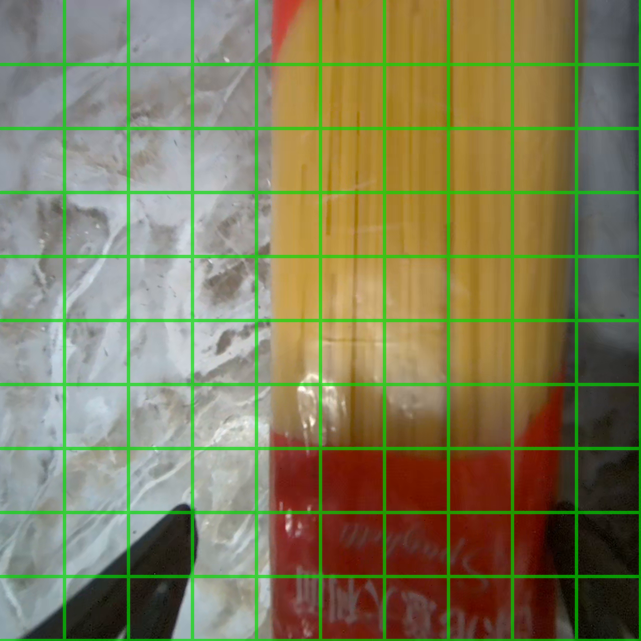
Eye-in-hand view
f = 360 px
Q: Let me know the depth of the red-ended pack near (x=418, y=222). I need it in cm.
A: 8.4 cm
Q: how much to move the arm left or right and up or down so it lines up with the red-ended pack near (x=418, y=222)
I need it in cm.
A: 1.2 cm right and 6.8 cm up
